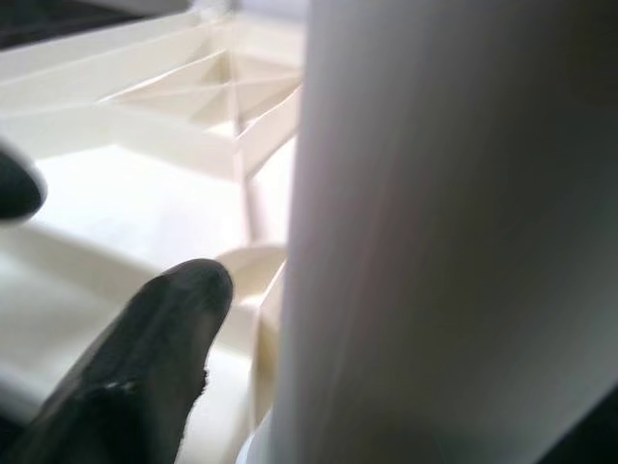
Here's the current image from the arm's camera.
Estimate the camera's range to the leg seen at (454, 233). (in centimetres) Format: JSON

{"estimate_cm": 5.5}

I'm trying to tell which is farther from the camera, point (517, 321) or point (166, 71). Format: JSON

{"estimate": "point (166, 71)"}

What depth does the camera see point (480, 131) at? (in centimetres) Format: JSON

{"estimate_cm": 5.0}

